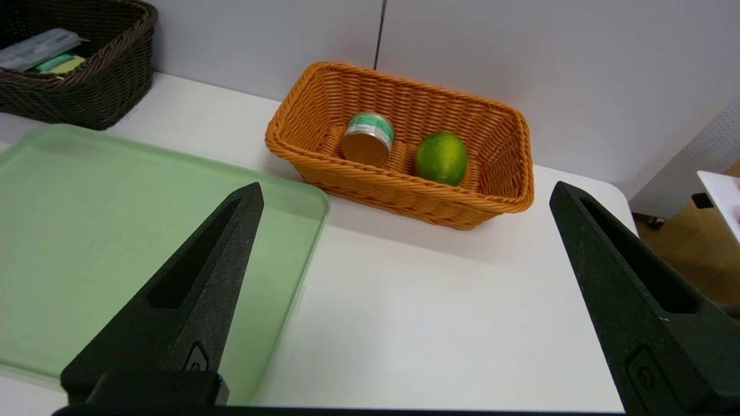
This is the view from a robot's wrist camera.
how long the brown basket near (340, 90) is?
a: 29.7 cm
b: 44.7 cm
a

